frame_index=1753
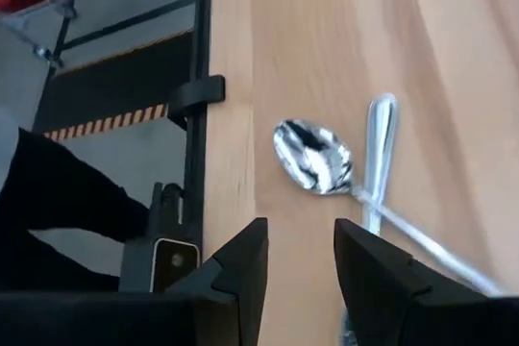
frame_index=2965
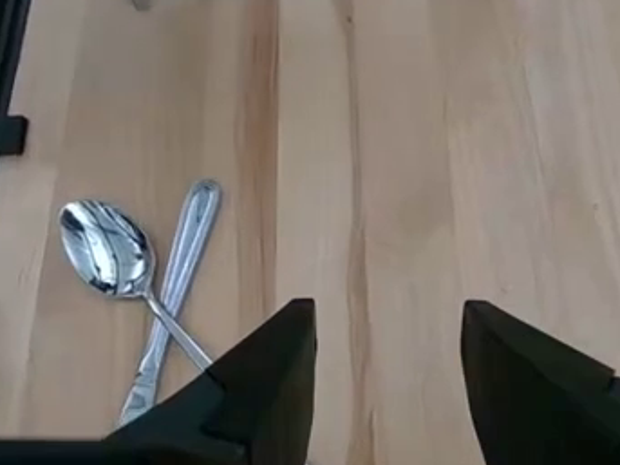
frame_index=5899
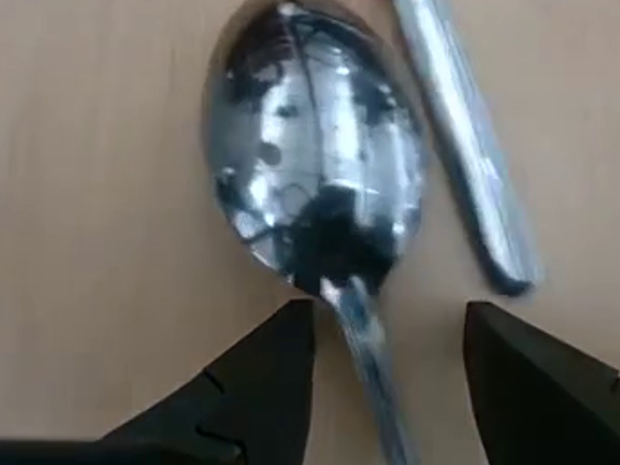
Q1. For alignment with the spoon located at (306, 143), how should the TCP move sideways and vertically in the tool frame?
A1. 1.6 centimeters to the left / 3.3 centimeters up

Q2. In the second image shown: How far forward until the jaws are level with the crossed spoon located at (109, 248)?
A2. 18.3 centimeters

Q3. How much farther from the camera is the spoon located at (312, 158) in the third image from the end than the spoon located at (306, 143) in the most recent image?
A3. 10.9 centimeters

